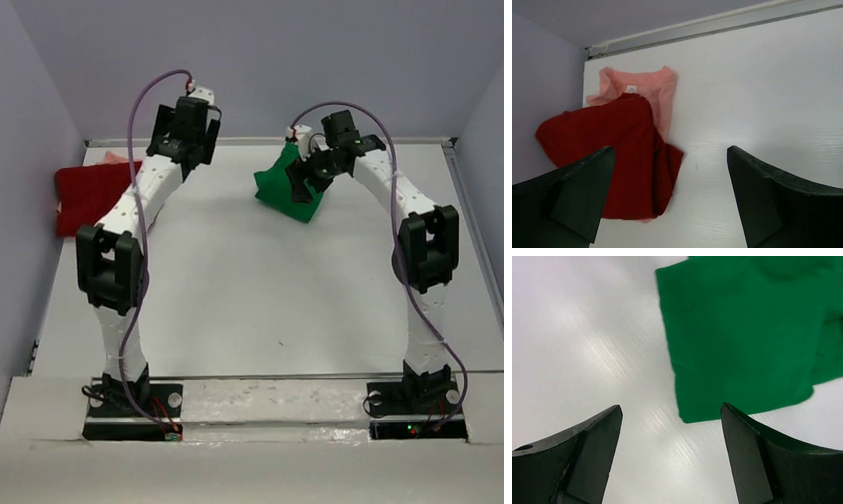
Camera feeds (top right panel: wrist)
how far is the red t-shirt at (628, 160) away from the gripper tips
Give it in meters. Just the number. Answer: 0.213
